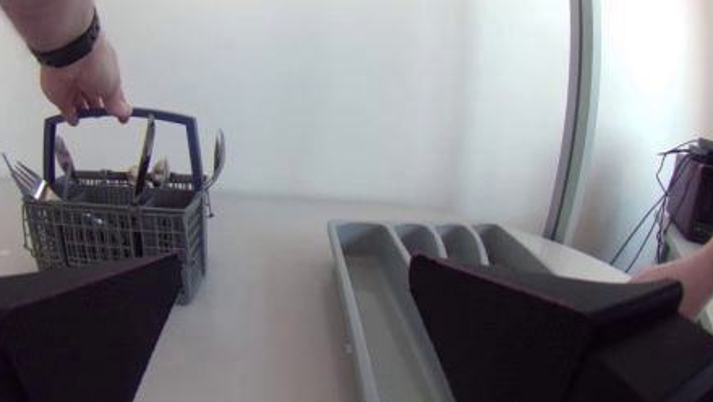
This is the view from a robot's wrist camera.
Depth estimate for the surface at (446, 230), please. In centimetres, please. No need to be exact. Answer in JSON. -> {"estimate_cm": 55}
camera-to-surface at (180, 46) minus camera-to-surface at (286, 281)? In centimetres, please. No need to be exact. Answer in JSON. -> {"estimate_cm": 20}
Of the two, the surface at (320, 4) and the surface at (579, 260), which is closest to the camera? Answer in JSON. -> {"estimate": "surface at (579, 260)"}
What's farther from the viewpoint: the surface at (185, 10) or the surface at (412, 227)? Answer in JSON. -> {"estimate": "surface at (185, 10)"}
